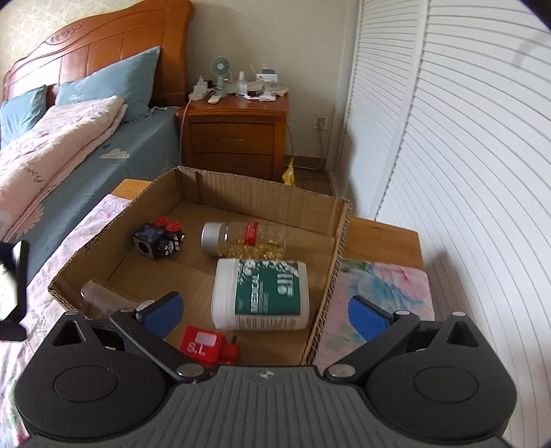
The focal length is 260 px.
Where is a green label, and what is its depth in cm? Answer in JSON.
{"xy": [268, 289], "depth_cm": 21.8}
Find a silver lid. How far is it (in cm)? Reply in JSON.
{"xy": [213, 231], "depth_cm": 27.9}
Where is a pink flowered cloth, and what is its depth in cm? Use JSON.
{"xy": [393, 286], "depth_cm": 29.1}
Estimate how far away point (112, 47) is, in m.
0.900
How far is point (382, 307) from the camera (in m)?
0.271
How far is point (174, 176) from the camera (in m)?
0.354
